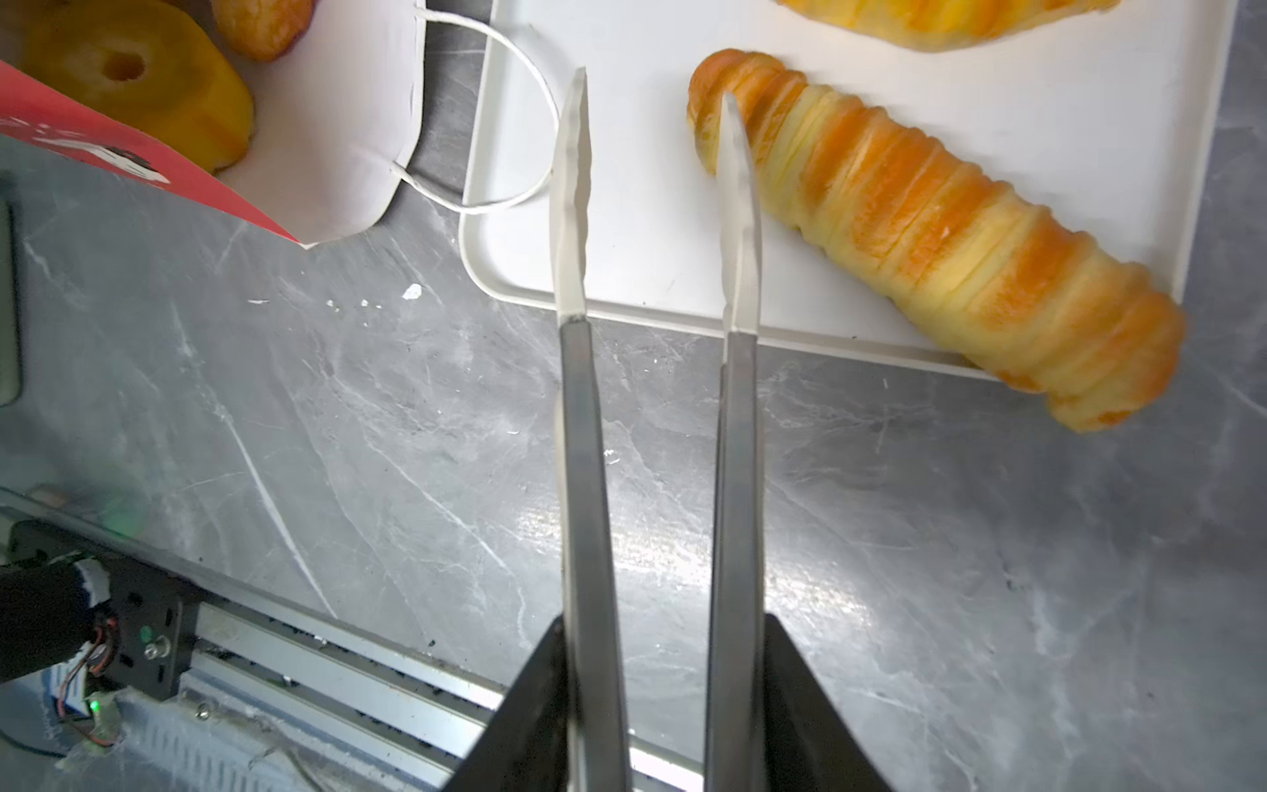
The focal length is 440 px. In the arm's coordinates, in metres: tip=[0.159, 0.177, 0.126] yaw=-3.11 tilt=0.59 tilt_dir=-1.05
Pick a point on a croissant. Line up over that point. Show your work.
Croissant: at (1009, 287)
Where the gripper would land: (658, 636)
Gap right in the picture ≈ 0.100 m
Gap up in the picture ≈ 0.083 m
Picture right, in the arm's axes = (cos(yaw), sin(yaw)) = (cos(-3.11), sin(-3.11)) = (-1.000, -0.032)
Picture up, in the arm's axes = (-sin(yaw), cos(yaw)) = (0.032, -1.000)
Move = gap right × picture right + gap up × picture up = 0.100 × (-1.000, -0.032) + 0.083 × (0.032, -1.000) = (-0.097, -0.086) m
Target = tip + move = (0.159, 0.177) + (-0.097, -0.086) = (0.062, 0.091) m
Length of the move = √((-0.097)² + (-0.086)²) = 0.130 m
Lined up already (within 0.02 m)? 0.130 ≥ 0.02, so no
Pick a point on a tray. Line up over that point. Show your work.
Tray: at (1079, 105)
Where the gripper would land: (658, 636)
Gap right in the picture ≈ 0.137 m
Gap up in the picture ≈ 0.156 m
Picture right, in the arm's axes = (cos(yaw), sin(yaw)) = (cos(-3.11), sin(-3.11)) = (-1.000, -0.032)
Picture up, in the arm's axes = (-sin(yaw), cos(yaw)) = (0.032, -1.000)
Move = gap right × picture right + gap up × picture up = 0.137 × (-1.000, -0.032) + 0.156 × (0.032, -1.000) = (-0.132, -0.160) m
Target = tip + move = (0.159, 0.177) + (-0.132, -0.160) = (0.027, 0.017) m
Length of the move = √((-0.132)² + (-0.160)²) = 0.207 m
Lined up already (within 0.02 m)? 0.207 ≥ 0.02, so no
